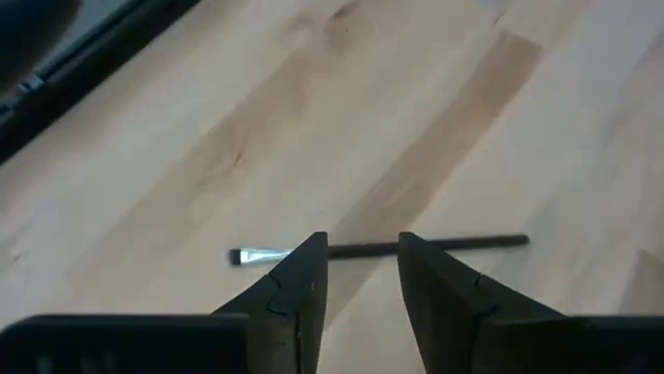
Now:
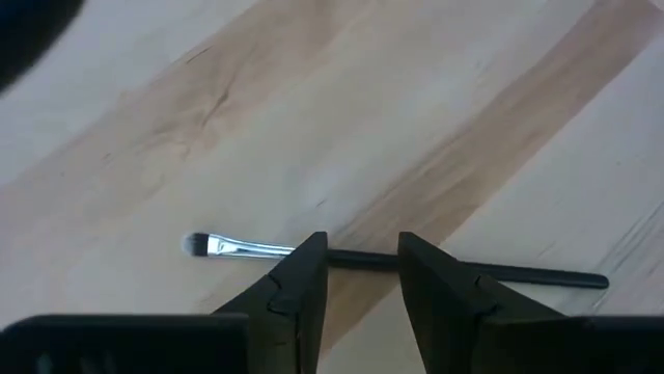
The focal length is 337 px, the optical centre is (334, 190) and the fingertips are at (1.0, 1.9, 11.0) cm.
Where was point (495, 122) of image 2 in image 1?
[433, 140]
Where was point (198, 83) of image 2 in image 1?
[221, 149]
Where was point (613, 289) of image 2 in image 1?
[534, 243]
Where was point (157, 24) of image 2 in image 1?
[188, 112]
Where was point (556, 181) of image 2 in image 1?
[483, 175]
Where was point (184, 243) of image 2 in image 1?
[224, 257]
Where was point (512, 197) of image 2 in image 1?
[453, 191]
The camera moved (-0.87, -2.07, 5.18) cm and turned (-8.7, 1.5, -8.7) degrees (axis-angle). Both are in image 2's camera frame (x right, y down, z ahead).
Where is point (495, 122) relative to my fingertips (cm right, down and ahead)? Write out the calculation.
In image 1: (433, 140)
Lens distortion: small
Without the rotation = (433, 140) rotated by (8.7, -1.5, 8.7) degrees = (437, 102)
Parallax in x = 437 - 495 = -58 px
Pixels from centre = 437 - 334 = 103 px
Depth = (focal length × move right - pixels from centre × move ahead) / parallax = (337 × (-0.87) - 103 × 5.18) / (-58) = (-293.19 - 533.54) / (-58) = -826.73 / (-58) = 14.3 cm
Right of the camera = (x - centre x) × depth / focal length = (495 - 334) × 14.3 / 337 = 6.8 cm
Down from the camera = (y - centre y) × depth / focal length = (122 - 190) × 14.3 / 337 = -2.9 cm
Offset = (right, down, depth) - fingertips = (6.8, -2.9, 14.3) - (1.0, 1.9, 11.0) = (5.8, -4.8, 3.3) cm
If I closed now, would that point be between the fingertips? no
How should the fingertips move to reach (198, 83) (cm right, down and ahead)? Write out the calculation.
In image 1: (221, 149)
Lens distortion: small
Without the rotation = (221, 149) rotated by (8.7, -1.5, 8.7) degrees = (219, 77)
Parallax in x = 219 - 198 = 21 px
Pixels from centre = 219 - 334 = -115 px
Depth = (focal length × move right - pixels from centre × move ahead) / parallax = (337 × (-0.87) - (-115) × 5.18) / 21 = (-293.19 - (-595.7)) / 21 = 302.51 / 21 = 14.4 cm
Right of the camera = (x - centre x) × depth / focal length = (198 - 334) × 14.4 / 337 = -5.8 cm
Down from the camera = (y - centre y) × depth / focal length = (83 - 190) × 14.4 / 337 = -4.6 cm
Offset = (right, down, depth) - fingertips = (-5.8, -4.6, 14.4) - (1.0, 1.9, 11.0) = (-6.8, -6.5, 3.4) cm
If I closed now, would that point be between the fingertips? no
